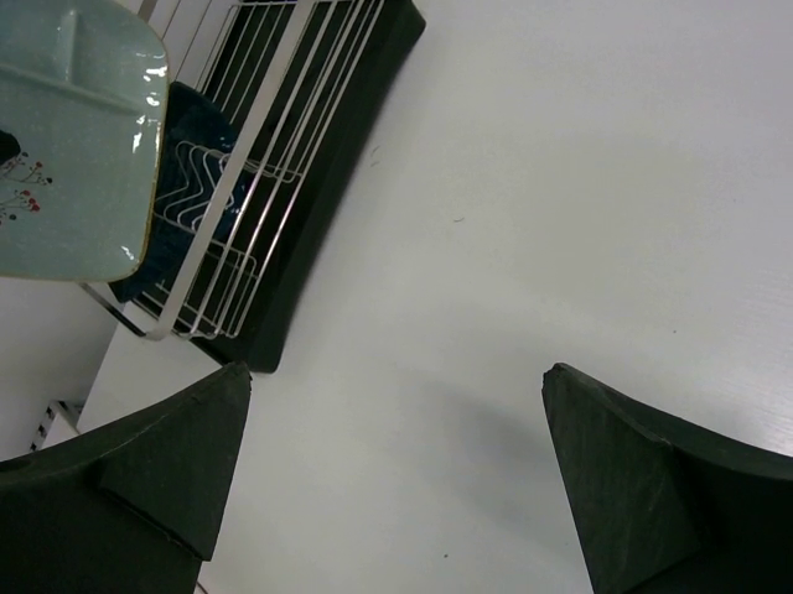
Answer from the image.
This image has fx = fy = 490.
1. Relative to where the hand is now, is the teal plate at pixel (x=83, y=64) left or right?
Hmm, left.
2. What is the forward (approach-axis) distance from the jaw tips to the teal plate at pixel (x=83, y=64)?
Roughly 30.8 cm.
